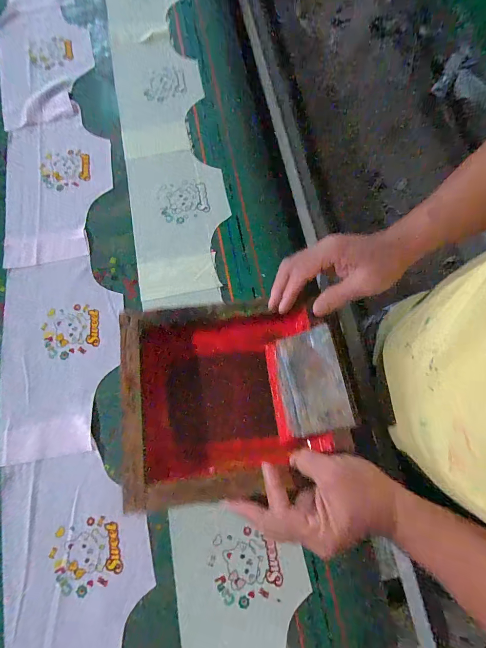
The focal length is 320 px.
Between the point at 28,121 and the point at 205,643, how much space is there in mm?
810

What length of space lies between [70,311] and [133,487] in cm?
26.3

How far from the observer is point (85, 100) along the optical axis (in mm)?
580

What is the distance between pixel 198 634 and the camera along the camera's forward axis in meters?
0.35

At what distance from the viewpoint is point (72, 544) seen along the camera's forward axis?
37.9cm

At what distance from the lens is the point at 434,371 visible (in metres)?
0.31

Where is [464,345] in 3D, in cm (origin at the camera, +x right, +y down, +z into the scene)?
(19.8, 1.9, 28.5)

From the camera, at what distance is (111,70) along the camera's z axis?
23.29 inches

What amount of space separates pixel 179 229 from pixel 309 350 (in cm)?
27.7

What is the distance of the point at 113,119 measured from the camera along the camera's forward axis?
575 mm

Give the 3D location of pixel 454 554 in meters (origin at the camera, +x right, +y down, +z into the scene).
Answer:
(0.202, 0.220, 0.305)

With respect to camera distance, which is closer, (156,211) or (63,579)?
(63,579)

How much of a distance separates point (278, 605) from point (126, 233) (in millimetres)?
528

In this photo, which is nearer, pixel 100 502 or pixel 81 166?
pixel 100 502

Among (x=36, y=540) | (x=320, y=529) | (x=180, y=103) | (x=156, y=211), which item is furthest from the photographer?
(x=180, y=103)

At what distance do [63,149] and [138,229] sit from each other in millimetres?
212

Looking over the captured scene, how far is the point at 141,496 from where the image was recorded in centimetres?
32.9

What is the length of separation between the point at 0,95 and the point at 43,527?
0.72 metres

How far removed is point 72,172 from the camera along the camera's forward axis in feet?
1.74

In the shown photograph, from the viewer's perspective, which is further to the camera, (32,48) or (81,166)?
(32,48)

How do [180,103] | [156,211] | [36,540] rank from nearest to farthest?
[36,540] → [156,211] → [180,103]

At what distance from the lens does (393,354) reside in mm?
368

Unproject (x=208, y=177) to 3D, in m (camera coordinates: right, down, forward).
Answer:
(-0.056, -0.239, 0.520)
